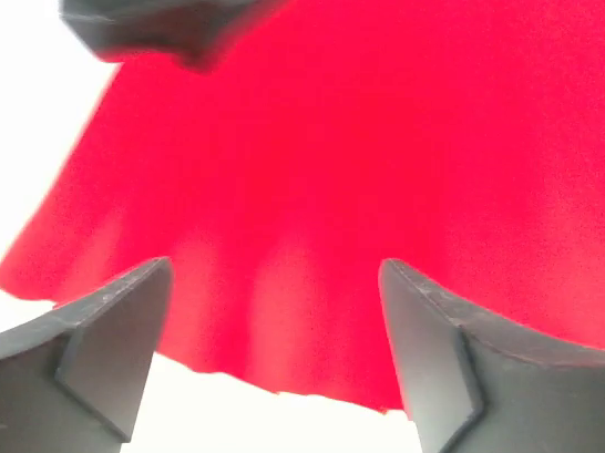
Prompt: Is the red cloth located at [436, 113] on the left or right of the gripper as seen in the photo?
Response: Right.

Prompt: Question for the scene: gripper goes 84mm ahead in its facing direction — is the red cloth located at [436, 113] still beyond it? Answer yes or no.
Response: Yes.

